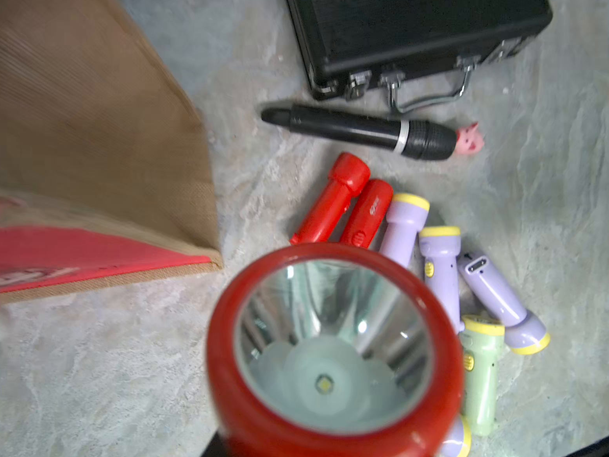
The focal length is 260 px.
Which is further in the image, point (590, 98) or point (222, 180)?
point (590, 98)

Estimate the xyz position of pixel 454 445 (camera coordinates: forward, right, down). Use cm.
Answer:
(28.2, 16.9, 22.9)

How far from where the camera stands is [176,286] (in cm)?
32.2

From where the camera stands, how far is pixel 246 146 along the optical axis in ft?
1.108

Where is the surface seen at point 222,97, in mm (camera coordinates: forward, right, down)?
(342, -103, -156)

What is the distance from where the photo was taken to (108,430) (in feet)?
1.003

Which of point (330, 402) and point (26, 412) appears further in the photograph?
point (26, 412)

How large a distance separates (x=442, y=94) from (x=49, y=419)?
608 millimetres

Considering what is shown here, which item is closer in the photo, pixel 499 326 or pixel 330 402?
pixel 330 402

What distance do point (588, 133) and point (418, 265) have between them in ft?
1.014

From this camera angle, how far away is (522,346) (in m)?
0.297

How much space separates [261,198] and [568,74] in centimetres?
46.9

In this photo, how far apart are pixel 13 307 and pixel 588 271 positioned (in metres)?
0.725

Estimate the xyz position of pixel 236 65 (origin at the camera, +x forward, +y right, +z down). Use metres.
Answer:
(0.347, -0.087, -0.196)

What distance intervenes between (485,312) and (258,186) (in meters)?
0.332

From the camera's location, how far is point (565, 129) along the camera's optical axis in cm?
35.8

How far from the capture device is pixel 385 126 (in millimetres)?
311

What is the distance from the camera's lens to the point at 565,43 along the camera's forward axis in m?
0.370

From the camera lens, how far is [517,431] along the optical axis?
1.044 feet

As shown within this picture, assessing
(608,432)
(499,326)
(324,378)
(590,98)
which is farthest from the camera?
(590,98)

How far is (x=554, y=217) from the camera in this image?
34.6cm

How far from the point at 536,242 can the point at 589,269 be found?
0.274 feet

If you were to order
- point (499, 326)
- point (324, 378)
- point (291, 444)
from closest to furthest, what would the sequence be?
1. point (291, 444)
2. point (324, 378)
3. point (499, 326)
